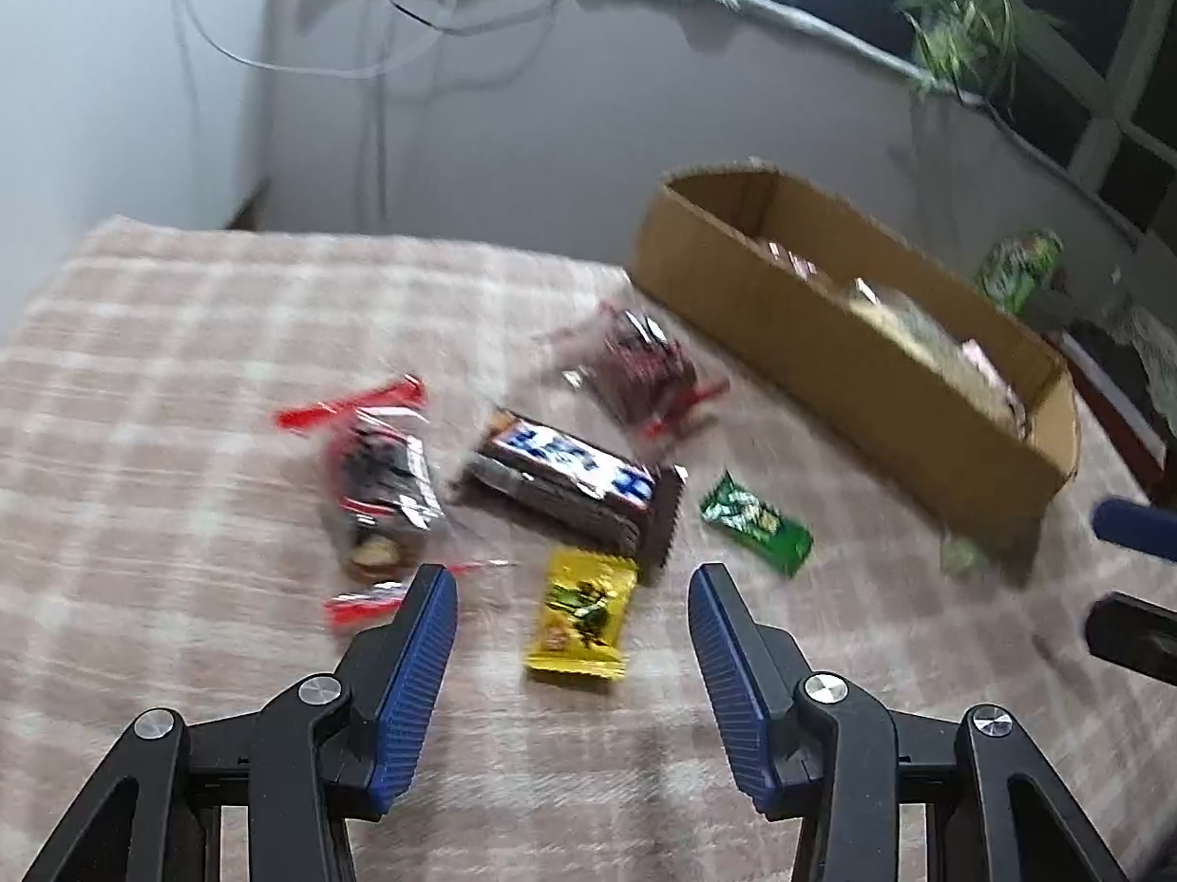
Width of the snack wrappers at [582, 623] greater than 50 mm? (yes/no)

No

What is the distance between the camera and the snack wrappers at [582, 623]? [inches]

6.3 in

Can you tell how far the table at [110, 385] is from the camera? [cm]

18.3 cm

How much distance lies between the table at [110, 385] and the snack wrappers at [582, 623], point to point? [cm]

20.6 cm

